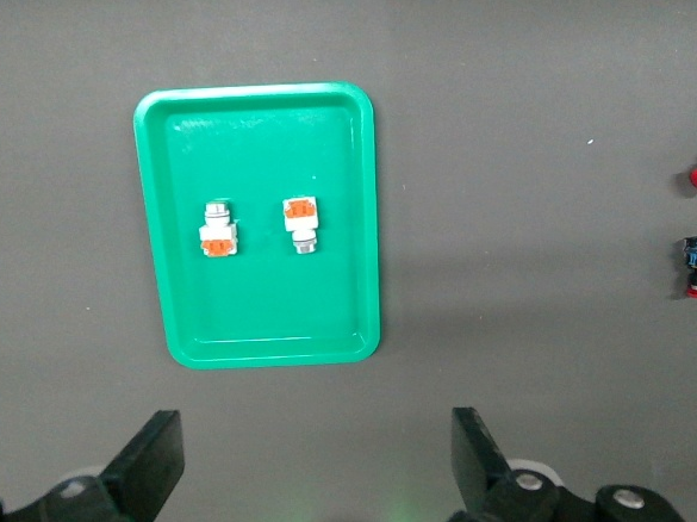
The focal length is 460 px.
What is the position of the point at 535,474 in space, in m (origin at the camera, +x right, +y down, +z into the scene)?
(0.044, 0.051, 0.108)

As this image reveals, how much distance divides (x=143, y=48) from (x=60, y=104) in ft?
0.384

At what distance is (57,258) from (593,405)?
0.732m

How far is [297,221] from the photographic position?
53.1 cm

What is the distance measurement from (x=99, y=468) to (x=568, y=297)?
682 mm

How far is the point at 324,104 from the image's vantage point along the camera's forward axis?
52.2 centimetres

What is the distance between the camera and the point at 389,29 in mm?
511

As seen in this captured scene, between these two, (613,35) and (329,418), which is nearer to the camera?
(613,35)

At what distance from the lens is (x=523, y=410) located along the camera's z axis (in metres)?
0.633

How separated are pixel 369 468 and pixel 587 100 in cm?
55.4

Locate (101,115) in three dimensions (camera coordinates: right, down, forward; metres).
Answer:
(-0.283, -0.168, 0.527)

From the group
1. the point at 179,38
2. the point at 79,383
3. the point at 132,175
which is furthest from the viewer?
the point at 79,383

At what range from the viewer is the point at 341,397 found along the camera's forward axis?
62.2 centimetres

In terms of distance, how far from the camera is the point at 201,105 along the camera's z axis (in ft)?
1.691

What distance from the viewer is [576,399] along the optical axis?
631mm

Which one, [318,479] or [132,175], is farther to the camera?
[318,479]

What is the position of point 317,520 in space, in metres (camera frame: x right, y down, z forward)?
(-0.046, 0.381, 0.672)

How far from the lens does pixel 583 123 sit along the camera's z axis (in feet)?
1.771

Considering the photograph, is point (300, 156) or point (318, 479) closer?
point (300, 156)

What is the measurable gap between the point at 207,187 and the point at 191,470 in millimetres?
399

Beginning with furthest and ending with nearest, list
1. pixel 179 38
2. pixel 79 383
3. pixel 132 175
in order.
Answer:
1. pixel 79 383
2. pixel 132 175
3. pixel 179 38

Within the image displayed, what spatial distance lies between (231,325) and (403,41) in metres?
0.398

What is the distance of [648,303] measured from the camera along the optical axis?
597 mm
